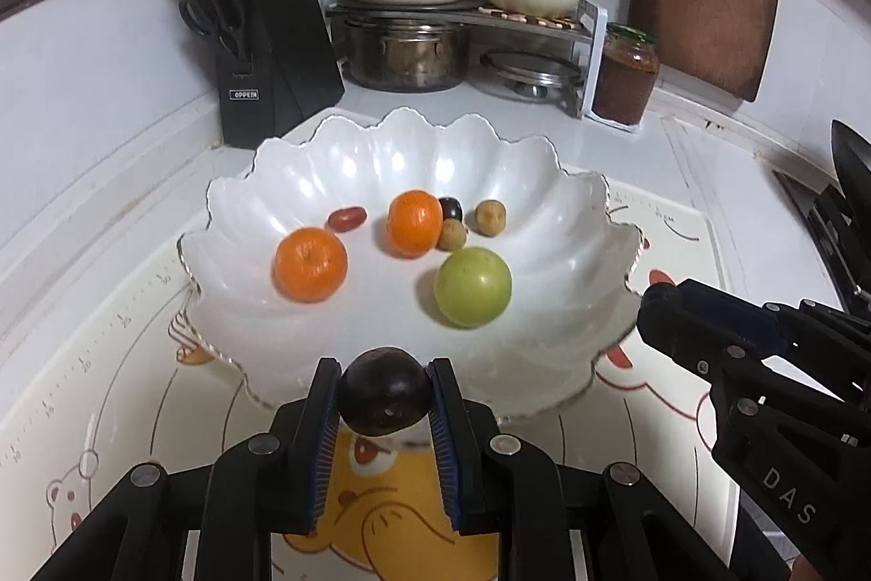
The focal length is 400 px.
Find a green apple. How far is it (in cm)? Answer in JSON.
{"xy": [472, 280], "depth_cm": 22.3}
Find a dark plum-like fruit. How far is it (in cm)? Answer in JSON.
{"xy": [382, 391], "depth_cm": 10.5}
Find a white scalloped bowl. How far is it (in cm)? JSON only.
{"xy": [570, 259], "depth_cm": 26.3}
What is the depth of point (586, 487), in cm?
6.5
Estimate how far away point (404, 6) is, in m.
0.468
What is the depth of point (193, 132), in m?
0.424
